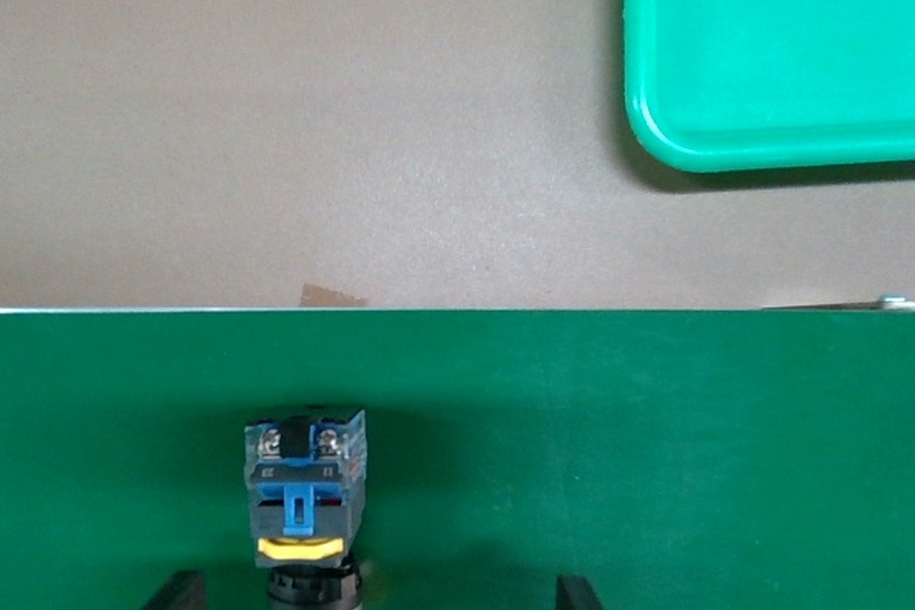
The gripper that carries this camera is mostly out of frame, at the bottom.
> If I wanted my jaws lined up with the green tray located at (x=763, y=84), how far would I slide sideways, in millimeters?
right: 154 mm
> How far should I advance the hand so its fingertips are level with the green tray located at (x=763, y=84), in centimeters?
10.3 cm
